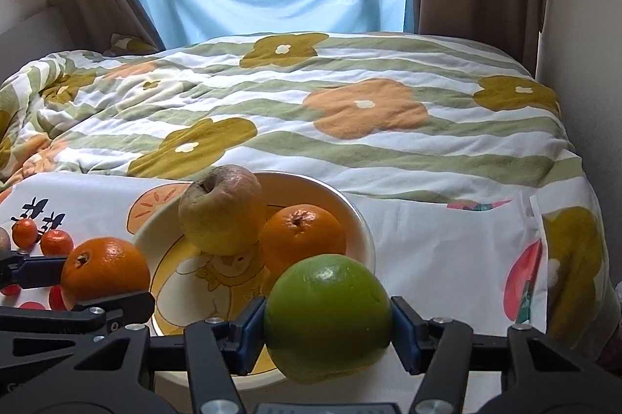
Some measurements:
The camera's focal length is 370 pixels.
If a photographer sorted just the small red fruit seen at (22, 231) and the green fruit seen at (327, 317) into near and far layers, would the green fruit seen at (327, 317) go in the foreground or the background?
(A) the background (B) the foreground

(B) the foreground

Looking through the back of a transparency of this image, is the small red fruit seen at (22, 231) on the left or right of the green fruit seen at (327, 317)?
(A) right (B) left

(A) right

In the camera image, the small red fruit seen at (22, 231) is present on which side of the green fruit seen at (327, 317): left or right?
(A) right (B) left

(B) left

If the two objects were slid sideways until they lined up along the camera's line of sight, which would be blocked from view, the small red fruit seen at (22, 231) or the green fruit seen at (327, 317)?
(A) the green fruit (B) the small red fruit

(B) the small red fruit

